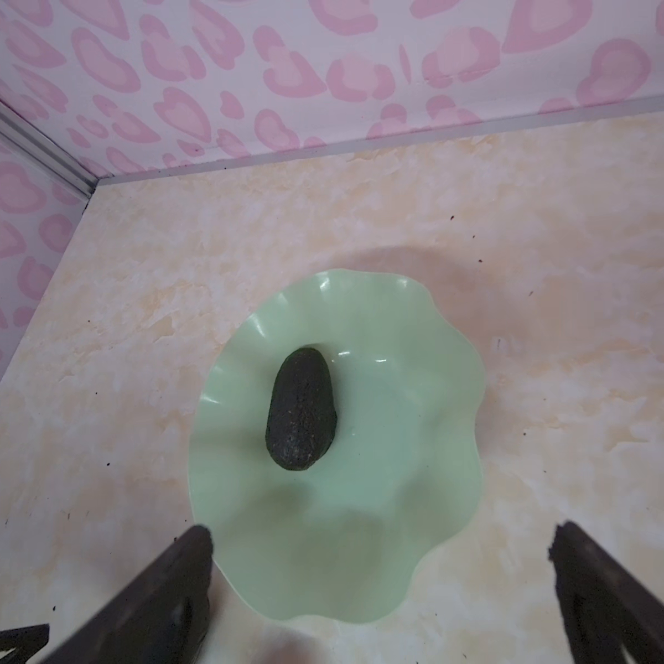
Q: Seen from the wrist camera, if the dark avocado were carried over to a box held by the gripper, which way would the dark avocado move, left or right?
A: right
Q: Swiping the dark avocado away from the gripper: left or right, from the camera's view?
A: left
